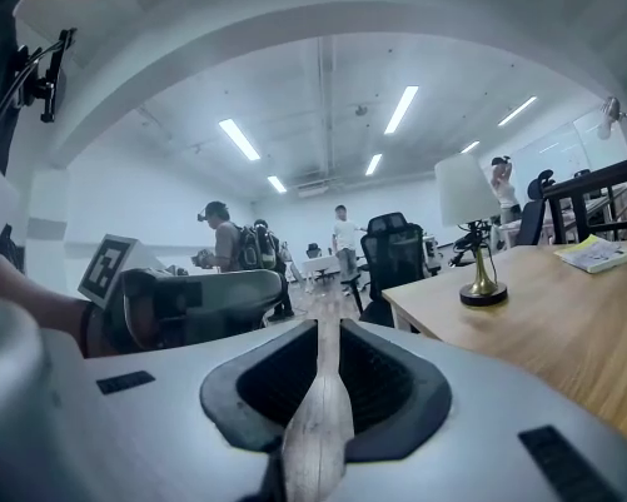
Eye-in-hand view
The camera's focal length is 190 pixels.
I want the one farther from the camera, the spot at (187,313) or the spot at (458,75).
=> The spot at (458,75).
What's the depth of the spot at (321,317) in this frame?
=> Approximately 2.77 m.
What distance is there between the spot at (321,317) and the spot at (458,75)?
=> Approximately 5.11 m.
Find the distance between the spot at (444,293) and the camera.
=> Approximately 0.54 m.
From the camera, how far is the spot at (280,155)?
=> Approximately 4.32 m.
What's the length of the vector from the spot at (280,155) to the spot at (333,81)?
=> Approximately 2.30 m.
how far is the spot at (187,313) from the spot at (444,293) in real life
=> Approximately 0.67 m.
